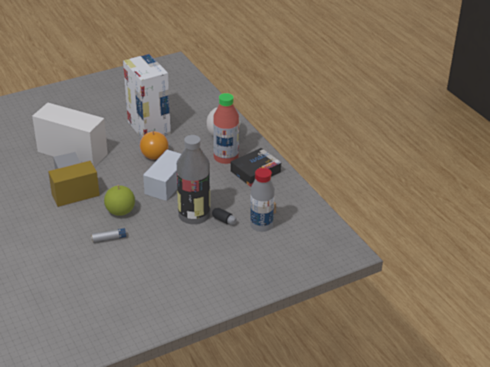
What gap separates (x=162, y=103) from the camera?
1998mm

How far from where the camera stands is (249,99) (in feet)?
11.799

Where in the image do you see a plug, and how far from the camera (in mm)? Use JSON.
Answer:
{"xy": [223, 216], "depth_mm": 1802}

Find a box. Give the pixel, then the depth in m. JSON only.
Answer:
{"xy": [162, 177], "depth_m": 1.850}

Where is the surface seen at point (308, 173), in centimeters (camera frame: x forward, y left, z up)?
(321.5, -22.4, 3.3)

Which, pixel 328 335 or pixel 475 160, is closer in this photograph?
pixel 328 335

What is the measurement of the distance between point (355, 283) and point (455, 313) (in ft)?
1.001

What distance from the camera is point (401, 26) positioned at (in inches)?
160.99

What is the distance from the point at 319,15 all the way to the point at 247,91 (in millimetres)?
730

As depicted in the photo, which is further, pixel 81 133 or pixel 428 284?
pixel 428 284

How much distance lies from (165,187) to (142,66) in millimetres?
299

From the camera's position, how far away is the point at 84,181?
184.1 cm

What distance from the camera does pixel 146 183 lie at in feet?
6.123

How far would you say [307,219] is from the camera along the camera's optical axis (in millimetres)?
1828

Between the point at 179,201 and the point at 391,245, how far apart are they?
4.213 feet

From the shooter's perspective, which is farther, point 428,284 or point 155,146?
point 428,284

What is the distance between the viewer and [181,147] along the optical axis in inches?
79.43

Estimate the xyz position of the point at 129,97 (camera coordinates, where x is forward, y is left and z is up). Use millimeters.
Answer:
(2031, 255, 190)

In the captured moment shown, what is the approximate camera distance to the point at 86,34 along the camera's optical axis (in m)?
3.990
